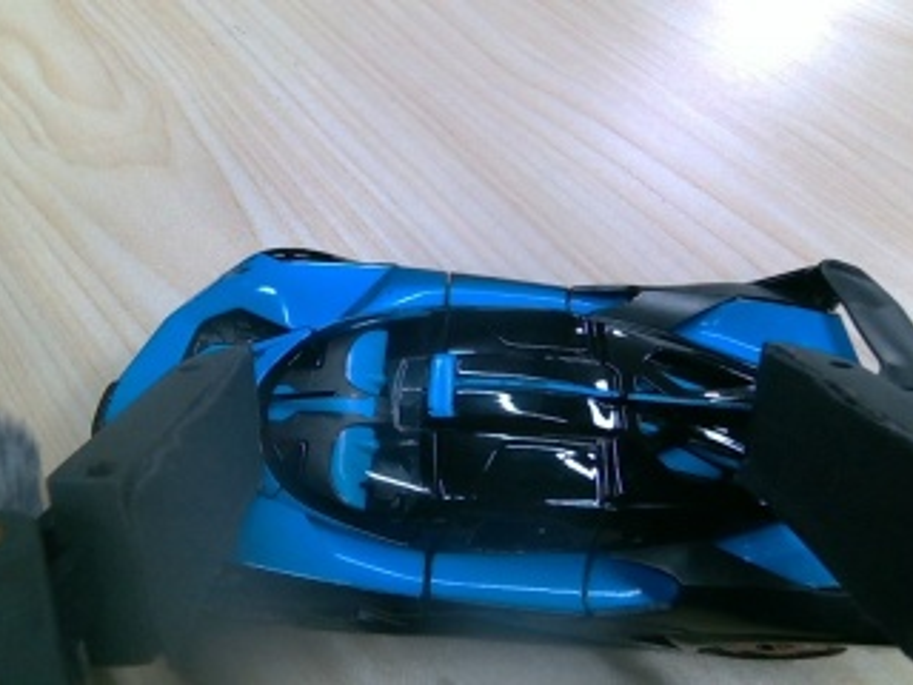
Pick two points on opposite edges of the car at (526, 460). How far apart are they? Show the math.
Physical span: about 6.2 cm
Endpoints: (522, 632), (531, 284)
Apparent span = sqrt((531 - 522)^2 + (632 - 284)^2) = 348 px
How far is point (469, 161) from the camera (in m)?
0.178
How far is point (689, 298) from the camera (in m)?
0.120
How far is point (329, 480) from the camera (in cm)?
10.0
